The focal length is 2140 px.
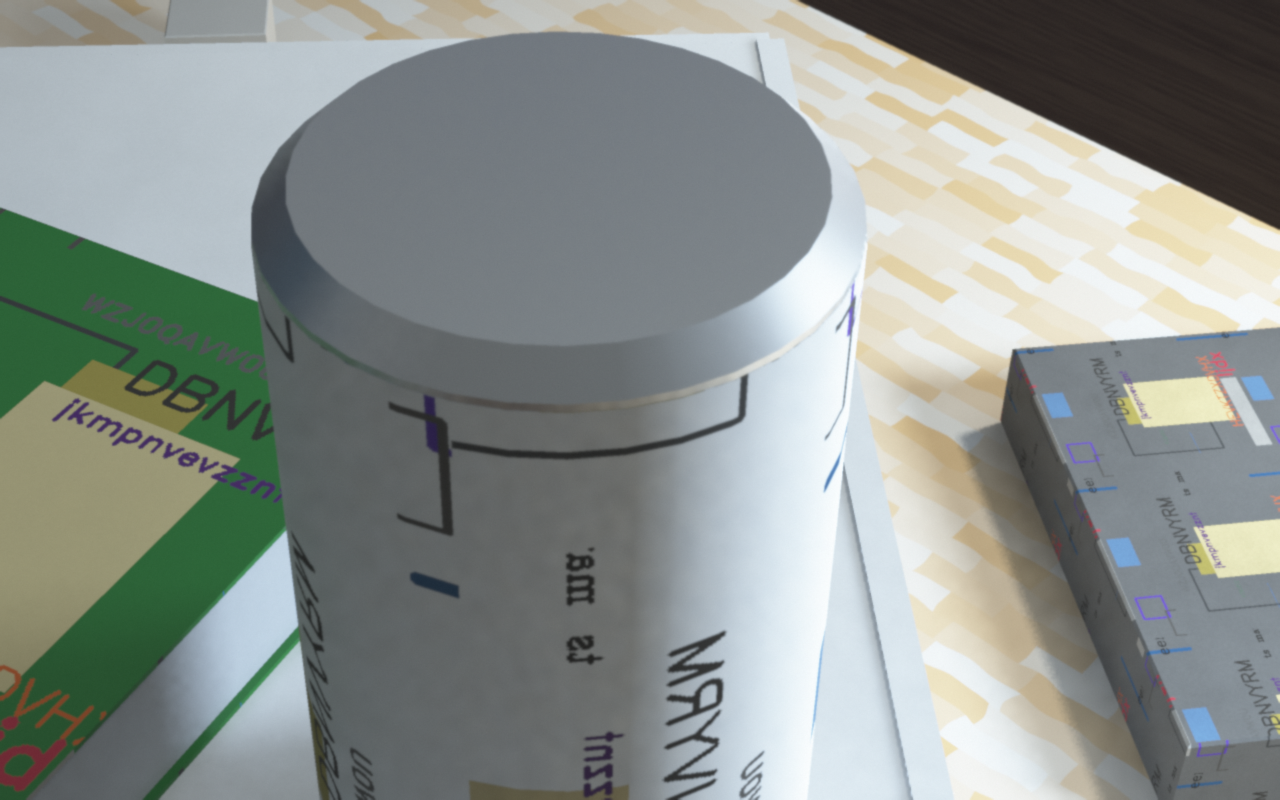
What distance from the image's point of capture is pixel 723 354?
0.209 meters

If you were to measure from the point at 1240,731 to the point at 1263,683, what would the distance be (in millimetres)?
20

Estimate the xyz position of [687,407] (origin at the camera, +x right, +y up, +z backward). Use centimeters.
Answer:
(0.5, -0.1, -20.9)

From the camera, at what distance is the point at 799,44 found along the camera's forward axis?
2.954ft

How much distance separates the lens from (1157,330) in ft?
2.488

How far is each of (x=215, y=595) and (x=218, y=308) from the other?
0.068 metres

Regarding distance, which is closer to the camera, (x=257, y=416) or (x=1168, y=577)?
(x=257, y=416)

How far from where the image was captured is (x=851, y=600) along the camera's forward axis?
35.0 cm

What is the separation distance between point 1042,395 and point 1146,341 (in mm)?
47

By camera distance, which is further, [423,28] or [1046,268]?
[423,28]

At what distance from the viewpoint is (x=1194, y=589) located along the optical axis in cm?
61.6

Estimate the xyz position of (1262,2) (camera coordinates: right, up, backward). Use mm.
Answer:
(765, 488, -2631)

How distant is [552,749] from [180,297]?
0.511 ft

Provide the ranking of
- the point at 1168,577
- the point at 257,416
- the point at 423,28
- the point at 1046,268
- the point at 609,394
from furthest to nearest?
the point at 423,28
the point at 1046,268
the point at 1168,577
the point at 257,416
the point at 609,394

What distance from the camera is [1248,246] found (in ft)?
2.617

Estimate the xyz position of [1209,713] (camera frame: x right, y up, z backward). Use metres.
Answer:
(0.154, -0.085, -0.580)

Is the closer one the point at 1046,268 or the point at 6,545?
the point at 6,545

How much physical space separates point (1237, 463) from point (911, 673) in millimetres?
350

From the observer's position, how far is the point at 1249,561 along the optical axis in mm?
625

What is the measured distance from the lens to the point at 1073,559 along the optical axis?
2.146 ft

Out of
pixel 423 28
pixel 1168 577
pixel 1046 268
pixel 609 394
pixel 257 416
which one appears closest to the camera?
pixel 609 394

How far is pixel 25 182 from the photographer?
435mm

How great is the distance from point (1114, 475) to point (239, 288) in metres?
0.331
